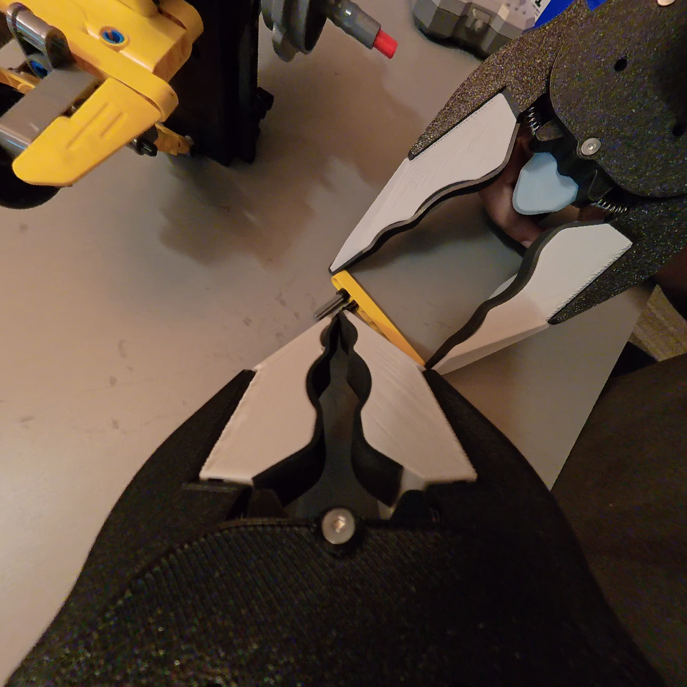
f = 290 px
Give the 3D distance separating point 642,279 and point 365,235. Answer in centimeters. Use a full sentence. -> As the crow flies, point 642,279 to point 365,235 is 11.5 cm.
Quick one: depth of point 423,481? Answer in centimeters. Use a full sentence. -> The estimated depth of point 423,481 from the camera is 6.4 cm.
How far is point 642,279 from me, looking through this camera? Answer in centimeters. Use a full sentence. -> The range from the camera to point 642,279 is 11.5 cm.
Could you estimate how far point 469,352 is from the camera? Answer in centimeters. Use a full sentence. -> Seen from the camera, point 469,352 lies at a depth of 14.2 cm.
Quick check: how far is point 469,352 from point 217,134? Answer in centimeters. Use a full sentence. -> Point 217,134 lies at a distance from point 469,352 of about 16.6 cm.
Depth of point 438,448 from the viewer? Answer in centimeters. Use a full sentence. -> From where the picture was taken, point 438,448 is about 7.0 cm away.
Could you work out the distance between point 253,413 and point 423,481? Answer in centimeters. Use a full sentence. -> Measured point to point, point 253,413 and point 423,481 are 4.7 cm apart.
